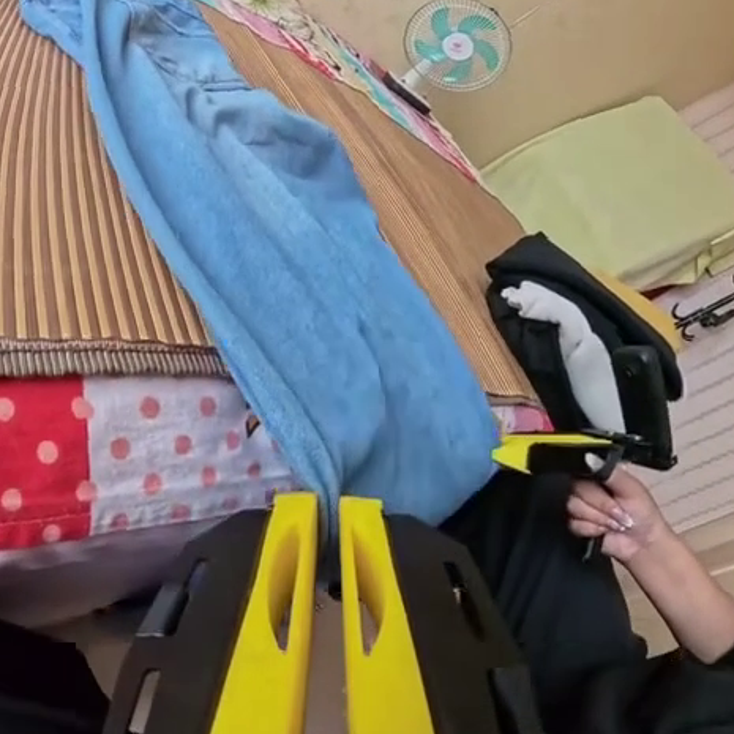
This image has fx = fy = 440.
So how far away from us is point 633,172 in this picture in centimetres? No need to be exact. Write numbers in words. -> two hundred eighteen centimetres
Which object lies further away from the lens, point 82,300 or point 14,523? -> point 82,300
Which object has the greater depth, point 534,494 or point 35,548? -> point 534,494
